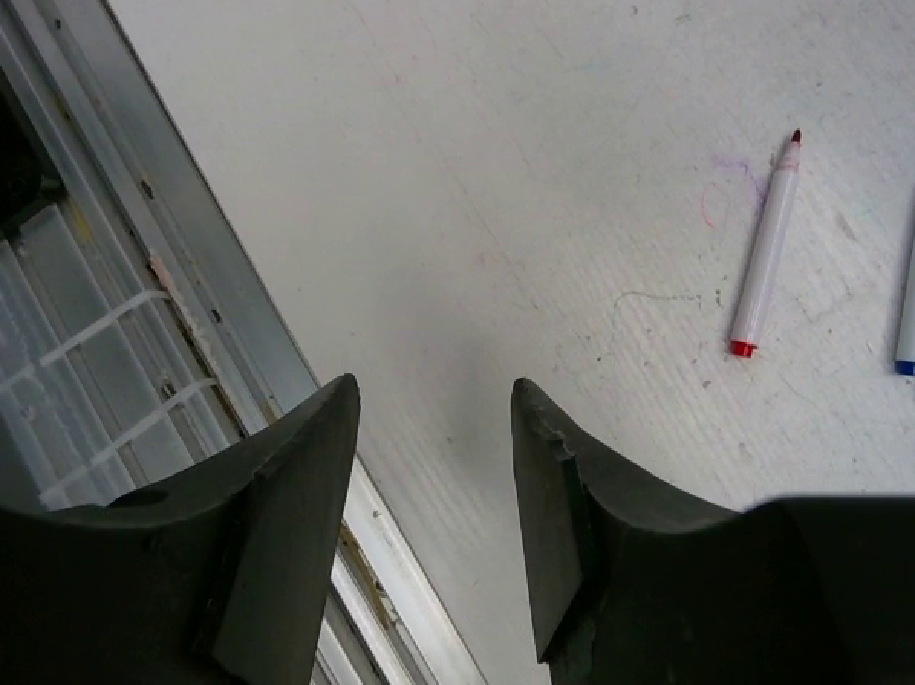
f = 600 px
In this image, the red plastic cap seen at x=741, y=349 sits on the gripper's right.
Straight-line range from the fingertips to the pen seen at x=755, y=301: 5.5 inches.
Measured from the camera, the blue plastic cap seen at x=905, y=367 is 8.5 inches away.
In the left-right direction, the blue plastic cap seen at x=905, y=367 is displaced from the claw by 6.6 inches to the right.
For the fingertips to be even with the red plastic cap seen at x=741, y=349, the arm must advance 2.1 inches.
